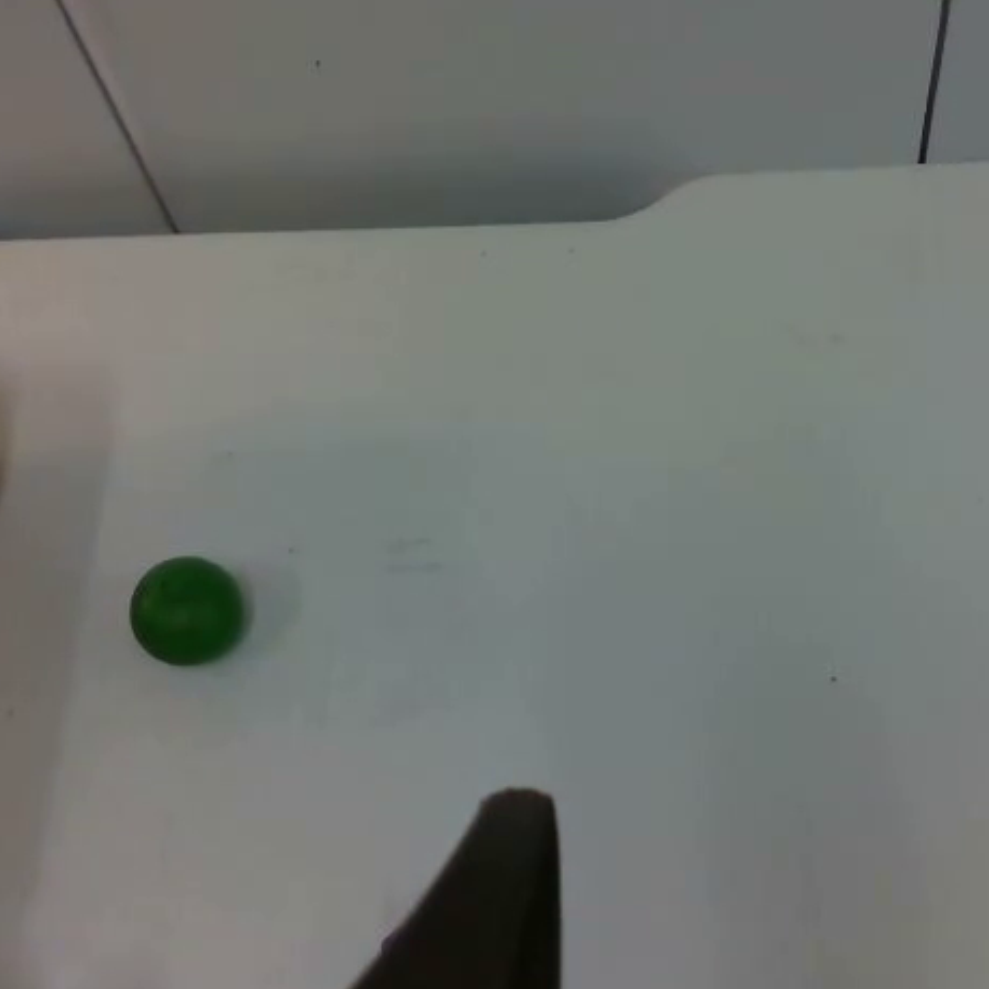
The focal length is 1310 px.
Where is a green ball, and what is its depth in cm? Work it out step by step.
Pixel: (188, 619)
Edge pixels: (187, 556), (187, 664)
Span in pixels = 664 - 556 = 108 px
True span ≈ 4.3 cm
Depth = focal length · true span / span in pixels = 1310 · 4.3 / 108 = 52.2 cm
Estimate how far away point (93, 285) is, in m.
0.674
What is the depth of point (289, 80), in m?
0.641
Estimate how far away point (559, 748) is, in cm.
51.5
